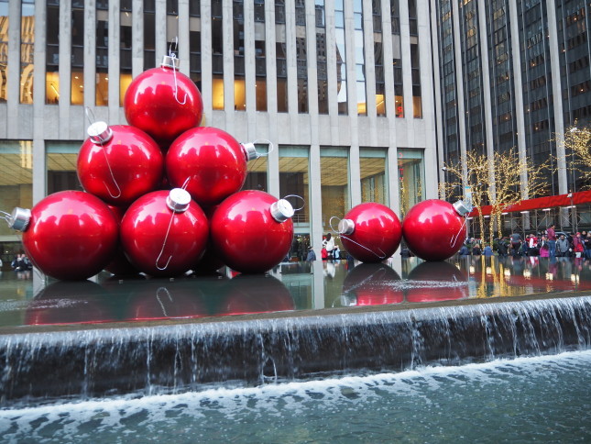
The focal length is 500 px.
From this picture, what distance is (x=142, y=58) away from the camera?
2371cm

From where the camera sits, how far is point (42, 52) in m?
22.7

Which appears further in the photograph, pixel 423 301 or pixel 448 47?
pixel 448 47

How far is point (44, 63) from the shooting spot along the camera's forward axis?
22776 millimetres

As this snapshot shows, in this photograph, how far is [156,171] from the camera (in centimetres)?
751

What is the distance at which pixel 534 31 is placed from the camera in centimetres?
5123

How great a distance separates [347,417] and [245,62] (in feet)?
77.6

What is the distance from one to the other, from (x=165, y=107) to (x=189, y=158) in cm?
96

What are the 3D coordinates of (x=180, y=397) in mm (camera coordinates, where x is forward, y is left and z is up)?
(3839, 882, -1351)

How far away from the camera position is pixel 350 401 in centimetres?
362

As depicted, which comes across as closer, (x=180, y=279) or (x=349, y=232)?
(x=180, y=279)

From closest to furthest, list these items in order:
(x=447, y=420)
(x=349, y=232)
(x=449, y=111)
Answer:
(x=447, y=420) → (x=349, y=232) → (x=449, y=111)

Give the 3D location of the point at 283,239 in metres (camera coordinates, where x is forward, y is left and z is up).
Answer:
(7.64, 0.18, -0.27)

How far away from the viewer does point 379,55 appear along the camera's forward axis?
26.6 meters

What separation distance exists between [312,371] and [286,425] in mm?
1092

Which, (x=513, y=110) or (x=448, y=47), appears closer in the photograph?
(x=513, y=110)

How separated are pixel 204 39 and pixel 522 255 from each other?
58.1 feet

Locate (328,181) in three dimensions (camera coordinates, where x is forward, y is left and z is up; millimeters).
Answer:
(26233, -1736, 2145)

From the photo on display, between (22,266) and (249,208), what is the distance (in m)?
15.6

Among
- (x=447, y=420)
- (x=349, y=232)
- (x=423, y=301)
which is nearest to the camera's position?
(x=447, y=420)

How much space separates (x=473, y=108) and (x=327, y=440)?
208ft

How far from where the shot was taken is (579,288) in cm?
594

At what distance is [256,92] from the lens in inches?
979
